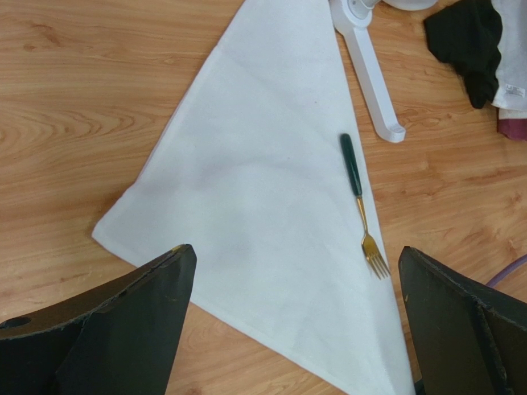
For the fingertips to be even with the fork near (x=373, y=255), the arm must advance 185 mm.
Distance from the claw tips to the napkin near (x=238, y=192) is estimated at 260 mm.
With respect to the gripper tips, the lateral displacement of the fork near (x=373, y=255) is 98 mm right.
